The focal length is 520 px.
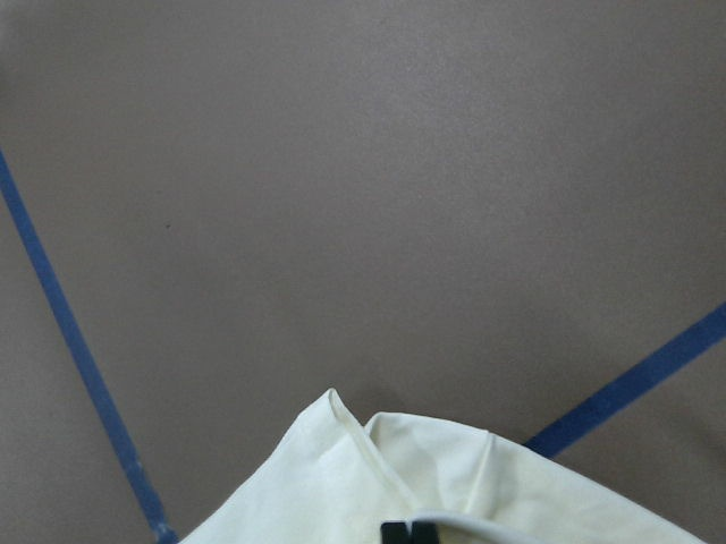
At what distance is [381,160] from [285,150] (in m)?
0.051

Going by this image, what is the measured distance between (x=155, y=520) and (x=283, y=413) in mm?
78

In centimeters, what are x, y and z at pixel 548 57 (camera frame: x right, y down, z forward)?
(8.4, -9.7, 23.8)

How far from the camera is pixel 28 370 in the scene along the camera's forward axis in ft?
0.911

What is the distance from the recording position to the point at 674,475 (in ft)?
0.617

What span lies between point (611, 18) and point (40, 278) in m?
0.317

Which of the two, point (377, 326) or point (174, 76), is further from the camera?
point (174, 76)

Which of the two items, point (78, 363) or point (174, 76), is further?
point (174, 76)

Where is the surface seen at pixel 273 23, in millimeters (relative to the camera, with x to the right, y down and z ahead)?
(-49, -135, 285)

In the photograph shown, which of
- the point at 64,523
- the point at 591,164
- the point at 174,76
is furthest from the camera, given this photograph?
the point at 174,76

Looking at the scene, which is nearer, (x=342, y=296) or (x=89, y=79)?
(x=342, y=296)

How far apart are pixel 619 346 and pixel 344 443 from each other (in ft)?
0.377

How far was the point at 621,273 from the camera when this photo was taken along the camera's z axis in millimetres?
209

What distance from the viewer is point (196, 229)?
26.9 cm

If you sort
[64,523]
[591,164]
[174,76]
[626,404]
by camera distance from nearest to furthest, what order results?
[626,404]
[591,164]
[64,523]
[174,76]

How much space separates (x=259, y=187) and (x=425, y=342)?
0.115 m

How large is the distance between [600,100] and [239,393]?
0.679 feet

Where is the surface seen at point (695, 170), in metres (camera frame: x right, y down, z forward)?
(0.133, -0.040, 0.210)

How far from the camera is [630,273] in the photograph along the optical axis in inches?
8.18

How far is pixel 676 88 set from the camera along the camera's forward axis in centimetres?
21.9

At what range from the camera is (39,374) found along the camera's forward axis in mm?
275

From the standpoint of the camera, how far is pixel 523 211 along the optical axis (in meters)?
0.225

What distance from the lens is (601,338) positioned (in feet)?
0.673
